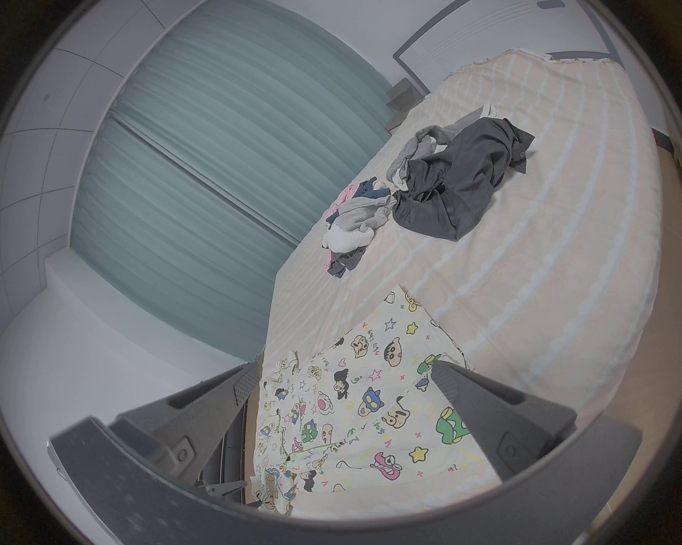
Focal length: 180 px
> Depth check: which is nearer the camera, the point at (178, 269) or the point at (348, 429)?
the point at (348, 429)
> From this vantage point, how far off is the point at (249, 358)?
2.11 m
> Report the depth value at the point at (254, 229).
1.48 m
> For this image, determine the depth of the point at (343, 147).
1.37 m
